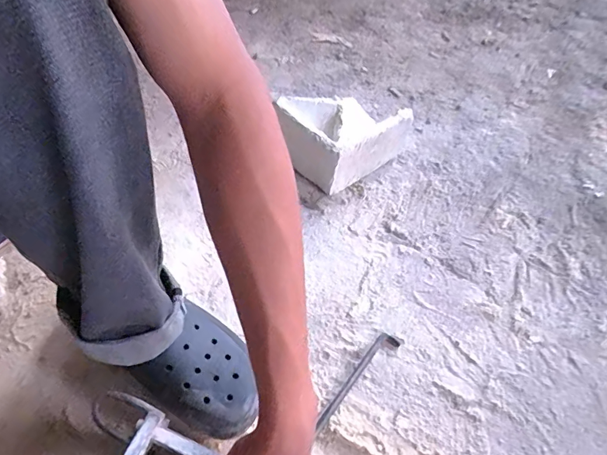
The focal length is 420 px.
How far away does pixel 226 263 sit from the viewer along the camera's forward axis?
0.320m

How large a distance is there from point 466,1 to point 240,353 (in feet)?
4.173

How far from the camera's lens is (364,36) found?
41.81 inches

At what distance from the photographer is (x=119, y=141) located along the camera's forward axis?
0.251 meters

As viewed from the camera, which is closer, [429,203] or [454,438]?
[454,438]

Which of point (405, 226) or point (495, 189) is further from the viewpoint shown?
point (495, 189)

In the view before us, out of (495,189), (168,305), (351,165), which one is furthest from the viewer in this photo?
(495,189)

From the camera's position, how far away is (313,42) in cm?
105.5

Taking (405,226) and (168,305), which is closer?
(168,305)

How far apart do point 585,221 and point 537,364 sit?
326 millimetres

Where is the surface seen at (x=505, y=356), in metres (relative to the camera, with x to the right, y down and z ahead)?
(0.280, 0.179, 0.609)

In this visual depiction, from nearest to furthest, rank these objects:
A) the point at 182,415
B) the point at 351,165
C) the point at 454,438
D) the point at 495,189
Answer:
the point at 182,415, the point at 454,438, the point at 351,165, the point at 495,189

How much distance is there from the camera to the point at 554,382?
23.40 inches

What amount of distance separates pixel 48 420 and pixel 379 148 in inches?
24.54

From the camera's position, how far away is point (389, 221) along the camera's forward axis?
0.731 m

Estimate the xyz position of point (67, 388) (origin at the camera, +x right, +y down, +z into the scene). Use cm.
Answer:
(-28.8, 19.6, 50.0)

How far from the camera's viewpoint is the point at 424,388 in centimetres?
56.7

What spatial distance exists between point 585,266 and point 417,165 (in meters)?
0.324

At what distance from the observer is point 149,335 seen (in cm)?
39.2

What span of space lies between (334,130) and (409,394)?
41.8cm

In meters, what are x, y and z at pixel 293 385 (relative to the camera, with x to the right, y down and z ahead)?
(-0.008, 0.112, 0.302)

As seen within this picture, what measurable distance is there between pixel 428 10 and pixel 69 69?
1248 millimetres

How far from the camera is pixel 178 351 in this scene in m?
0.474
